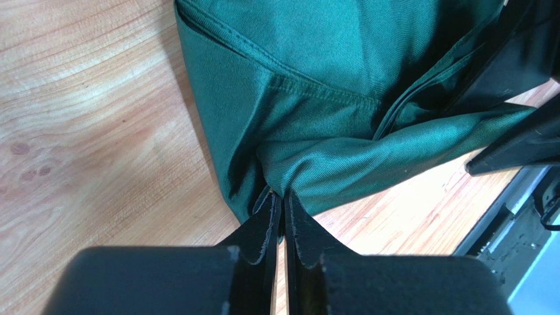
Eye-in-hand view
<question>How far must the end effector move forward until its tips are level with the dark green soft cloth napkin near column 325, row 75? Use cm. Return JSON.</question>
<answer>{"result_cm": 6.7}</answer>
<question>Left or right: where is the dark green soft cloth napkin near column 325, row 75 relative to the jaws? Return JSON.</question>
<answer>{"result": "right"}</answer>
